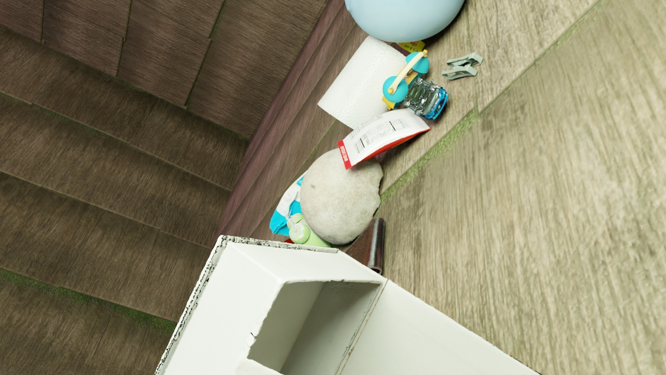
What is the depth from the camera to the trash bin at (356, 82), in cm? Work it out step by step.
Opposite edges: (395, 48), (340, 122)
Actual span parallel to the image plane ≈ 17.7 cm
Span in the image = √((395 − 340)² + (122 − 48)²) = 92 px
Focal length ≈ 480 px
Depth = focal length × actual span ÷ span in the image = 480 × 17.7 ÷ 92 = 92.3 cm
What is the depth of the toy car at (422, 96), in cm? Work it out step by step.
Opposite edges: (408, 91), (444, 107)
Actual span parallel to the image plane ≈ 6.1 cm
Span in the image = √((444 − 408)² + (107 − 91)²) = 39 px
Depth = focal length × actual span ÷ span in the image = 480 × 6.1 ÷ 39 = 75.1 cm
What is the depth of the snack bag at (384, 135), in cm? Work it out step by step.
Opposite edges: (341, 155), (420, 117)
Actual span parallel to the image plane ≈ 14.5 cm
Span in the image = √((420 − 341)² + (155 − 117)²) = 88 px
Depth = focal length × actual span ÷ span in the image = 480 × 14.5 ÷ 88 = 79.1 cm
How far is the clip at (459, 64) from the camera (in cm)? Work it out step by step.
Opposite edges: (443, 71), (480, 64)
Actual span parallel to the image plane ≈ 5.4 cm
Span in the image = √((480 − 443)² + (71 − 64)²) = 38 px
Depth = focal length × actual span ÷ span in the image = 480 × 5.4 ÷ 38 = 68.2 cm
